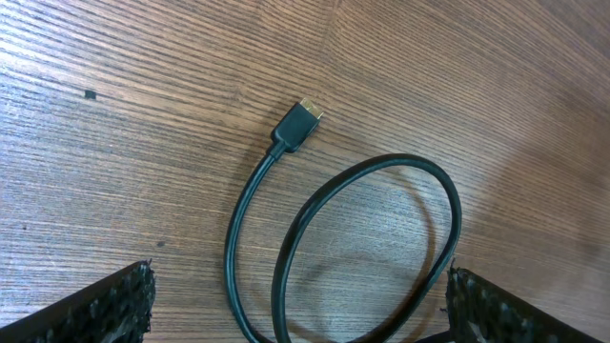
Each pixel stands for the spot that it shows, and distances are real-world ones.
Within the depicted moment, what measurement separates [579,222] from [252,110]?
304 millimetres

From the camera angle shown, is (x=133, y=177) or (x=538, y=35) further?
(x=538, y=35)

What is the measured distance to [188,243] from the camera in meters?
0.145

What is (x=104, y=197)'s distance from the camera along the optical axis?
0.425 ft

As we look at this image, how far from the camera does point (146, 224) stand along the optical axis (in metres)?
0.137

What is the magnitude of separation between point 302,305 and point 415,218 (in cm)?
8.8

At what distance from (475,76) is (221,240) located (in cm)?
18.8

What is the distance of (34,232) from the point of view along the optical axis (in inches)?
4.79

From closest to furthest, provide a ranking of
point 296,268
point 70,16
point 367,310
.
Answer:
point 70,16 → point 296,268 → point 367,310

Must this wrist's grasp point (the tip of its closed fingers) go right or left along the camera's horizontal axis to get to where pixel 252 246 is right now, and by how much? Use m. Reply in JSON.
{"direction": "left", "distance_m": 0.026}

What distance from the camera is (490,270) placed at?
231 mm

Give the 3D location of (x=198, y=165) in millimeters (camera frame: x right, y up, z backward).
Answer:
(-49, 3, -143)

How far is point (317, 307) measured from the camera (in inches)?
6.94

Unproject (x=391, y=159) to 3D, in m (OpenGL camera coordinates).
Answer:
(0.049, 0.007, -0.178)

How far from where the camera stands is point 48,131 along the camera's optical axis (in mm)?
120

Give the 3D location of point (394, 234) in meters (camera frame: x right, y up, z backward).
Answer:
(0.055, -0.039, -0.192)

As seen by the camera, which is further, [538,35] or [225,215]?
[538,35]

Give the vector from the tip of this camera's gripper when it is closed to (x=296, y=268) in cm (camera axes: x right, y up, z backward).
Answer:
(-0.4, -1.8, -7.3)

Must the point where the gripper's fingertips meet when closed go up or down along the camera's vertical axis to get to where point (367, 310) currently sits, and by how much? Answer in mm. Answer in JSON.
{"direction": "down", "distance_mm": 51}

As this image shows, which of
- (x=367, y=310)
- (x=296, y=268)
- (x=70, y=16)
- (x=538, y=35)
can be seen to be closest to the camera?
(x=70, y=16)

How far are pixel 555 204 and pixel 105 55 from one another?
0.324 m

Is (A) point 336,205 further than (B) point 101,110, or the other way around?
(A) point 336,205

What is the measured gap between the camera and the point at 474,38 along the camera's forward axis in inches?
7.81

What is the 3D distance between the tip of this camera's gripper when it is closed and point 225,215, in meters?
0.068

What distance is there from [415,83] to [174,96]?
0.439 ft

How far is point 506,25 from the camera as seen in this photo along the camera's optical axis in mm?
208

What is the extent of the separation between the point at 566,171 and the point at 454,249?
0.134 metres
